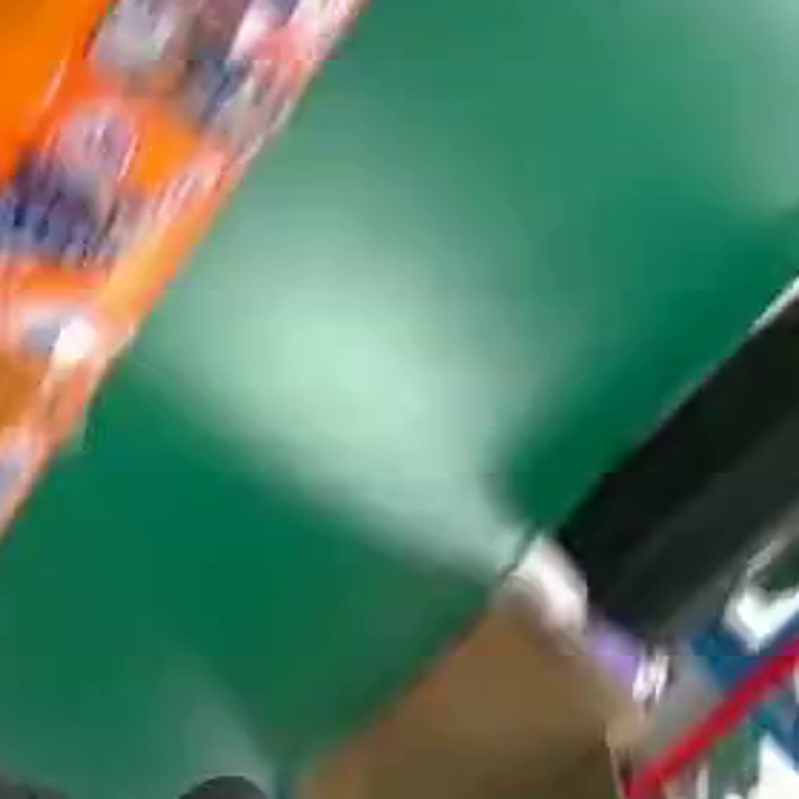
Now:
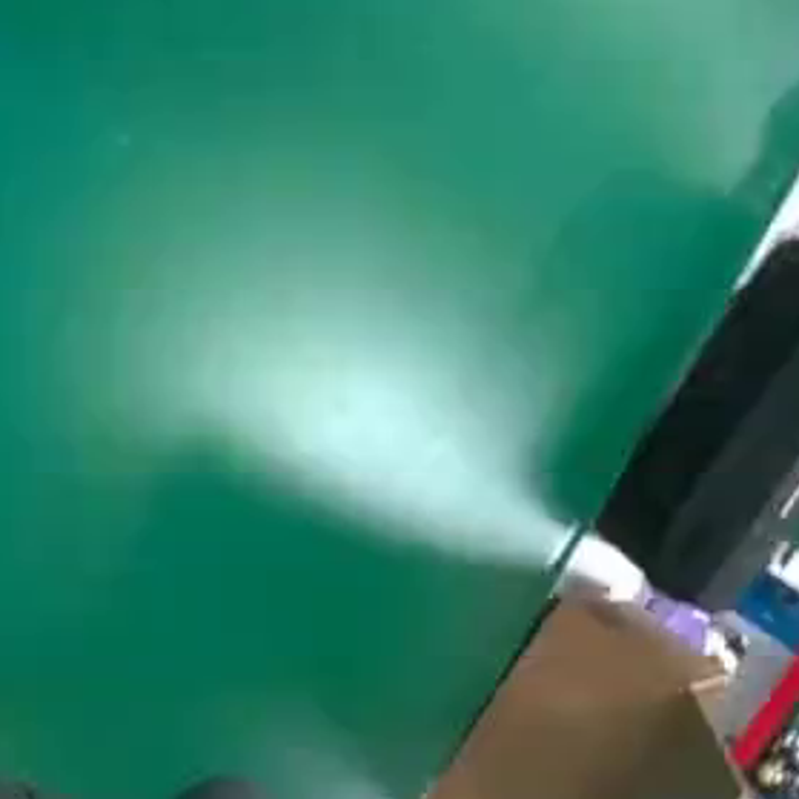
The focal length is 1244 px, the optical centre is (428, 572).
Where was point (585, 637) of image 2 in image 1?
[508, 656]
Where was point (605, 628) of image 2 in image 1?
[532, 649]
